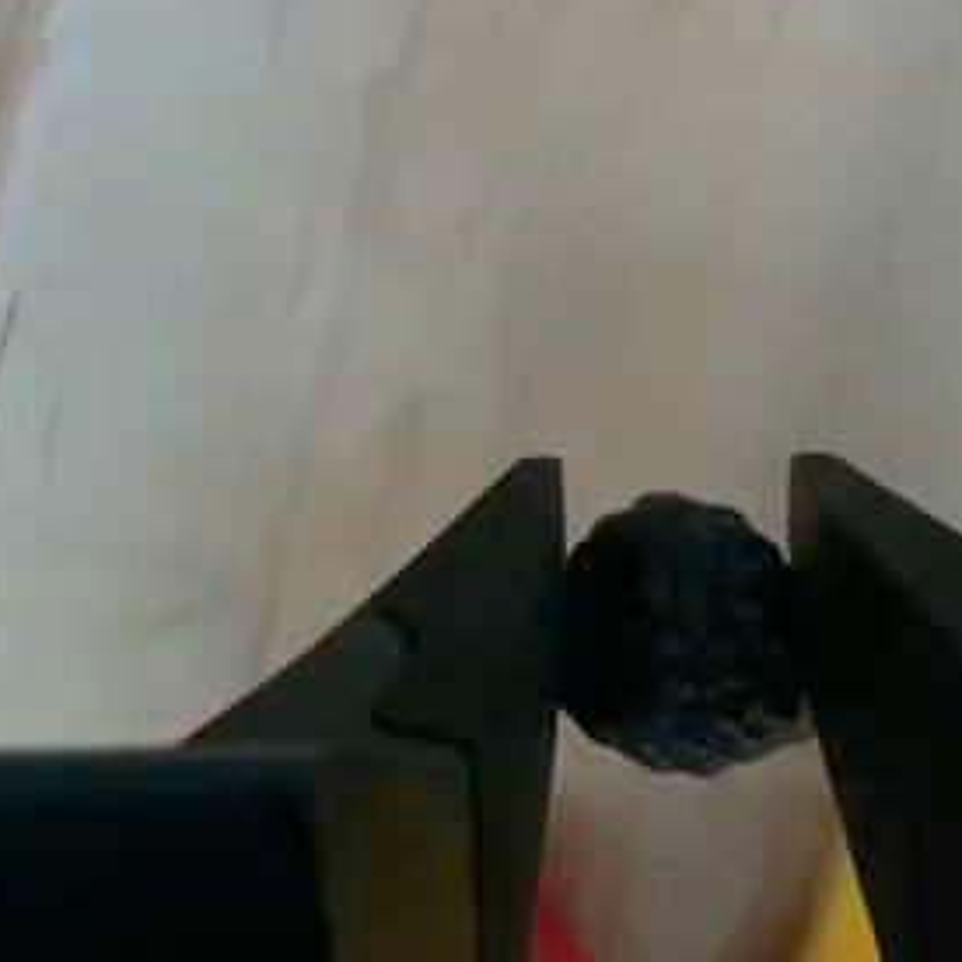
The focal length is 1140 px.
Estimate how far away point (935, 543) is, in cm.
8.5
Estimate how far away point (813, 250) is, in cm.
14.1
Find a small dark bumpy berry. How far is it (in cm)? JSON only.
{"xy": [683, 627], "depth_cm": 9.6}
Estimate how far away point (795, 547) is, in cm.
9.9
